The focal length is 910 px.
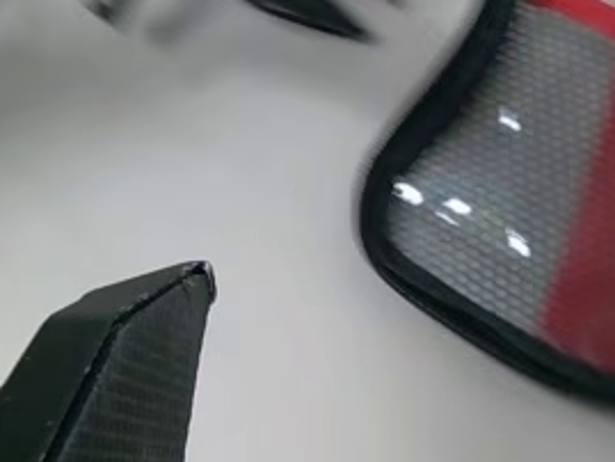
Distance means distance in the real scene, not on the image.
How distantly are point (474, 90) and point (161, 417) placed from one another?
220 millimetres

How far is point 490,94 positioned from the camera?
289mm

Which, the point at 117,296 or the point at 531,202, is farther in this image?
the point at 531,202

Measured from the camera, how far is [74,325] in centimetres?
8.2

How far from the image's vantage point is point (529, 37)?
29.1cm

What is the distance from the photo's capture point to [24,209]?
0.984 feet

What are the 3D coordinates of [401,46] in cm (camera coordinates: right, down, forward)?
(3.3, -6.5, 31.6)

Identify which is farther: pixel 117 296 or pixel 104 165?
pixel 104 165

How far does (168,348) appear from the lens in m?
0.093

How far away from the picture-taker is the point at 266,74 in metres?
0.316

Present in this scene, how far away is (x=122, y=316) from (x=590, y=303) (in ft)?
0.644

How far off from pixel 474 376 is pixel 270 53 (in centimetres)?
13.9

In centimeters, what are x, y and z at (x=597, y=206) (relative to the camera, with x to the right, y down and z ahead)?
(8.9, -0.7, 27.0)

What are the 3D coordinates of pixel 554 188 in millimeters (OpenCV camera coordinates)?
(77, -13, 275)

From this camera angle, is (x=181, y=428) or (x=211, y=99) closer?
(x=181, y=428)

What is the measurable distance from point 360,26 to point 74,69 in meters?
0.102

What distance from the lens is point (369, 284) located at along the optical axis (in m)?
0.268

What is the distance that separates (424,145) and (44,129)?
12.9cm

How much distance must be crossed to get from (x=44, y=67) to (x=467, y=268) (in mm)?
170

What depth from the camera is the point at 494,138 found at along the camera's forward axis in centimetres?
28.5

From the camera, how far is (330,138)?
0.978 feet
